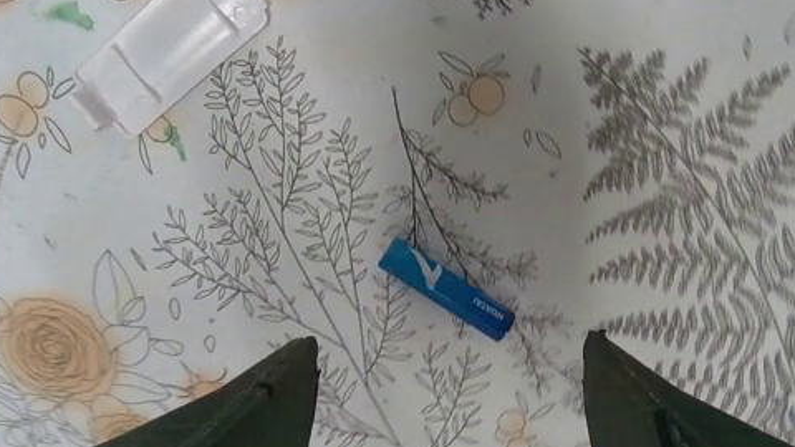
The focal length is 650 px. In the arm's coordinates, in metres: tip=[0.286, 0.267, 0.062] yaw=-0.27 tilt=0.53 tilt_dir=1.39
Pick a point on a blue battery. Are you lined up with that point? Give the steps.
Blue battery: pixel (472, 305)
Going straight down, the gripper lands at: (460, 278)
Gap right in the image ≈ 0.003 m
Gap up in the image ≈ -0.008 m
Image right, in the arm's axes = (cos(yaw), sin(yaw)) = (cos(-0.27), sin(-0.27)) = (0.964, -0.267)
Image up, in the arm's axes = (-sin(yaw), cos(yaw)) = (0.267, 0.964)
Move = gap right * image right + gap up * image up = 0.003 * (0.964, -0.267) + (-0.008) * (0.267, 0.964) = (0.001, -0.009) m
Target = tip + move = (0.286, 0.267) + (0.001, -0.009) = (0.287, 0.258) m
Length of the move = sqrt(0.001^2 + (-0.009)^2) = 0.009 m
Lined up (within 0.02 m)? 0.009 < 0.02, so yes
